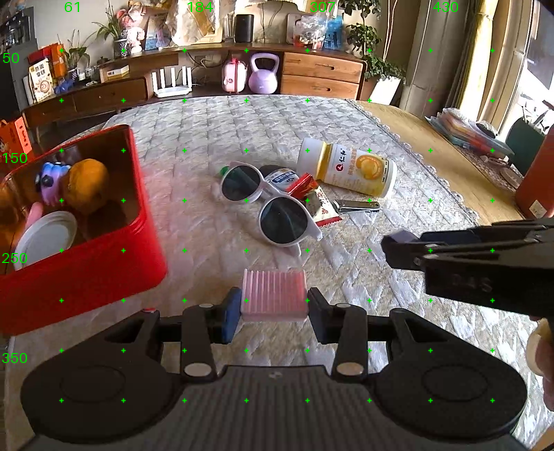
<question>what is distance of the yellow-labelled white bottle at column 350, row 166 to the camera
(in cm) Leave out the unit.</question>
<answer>25.3</answer>
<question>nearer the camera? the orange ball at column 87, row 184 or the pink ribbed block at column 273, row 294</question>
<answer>pink ribbed block</answer>
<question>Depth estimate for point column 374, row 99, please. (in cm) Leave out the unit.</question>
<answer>149.8</answer>
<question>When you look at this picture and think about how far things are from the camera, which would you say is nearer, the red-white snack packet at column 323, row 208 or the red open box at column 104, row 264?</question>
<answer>red open box</answer>
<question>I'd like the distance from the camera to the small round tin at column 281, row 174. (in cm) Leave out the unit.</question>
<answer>26.4</answer>
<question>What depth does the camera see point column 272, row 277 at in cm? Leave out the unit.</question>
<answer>14.6</answer>
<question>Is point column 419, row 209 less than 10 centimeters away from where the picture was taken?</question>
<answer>Nope.</answer>
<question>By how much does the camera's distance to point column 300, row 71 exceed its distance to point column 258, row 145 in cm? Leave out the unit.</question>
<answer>100.1</answer>
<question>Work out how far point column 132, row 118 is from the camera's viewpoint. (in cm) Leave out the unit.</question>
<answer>37.0</answer>
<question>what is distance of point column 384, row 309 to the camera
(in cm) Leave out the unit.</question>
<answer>18.3</answer>
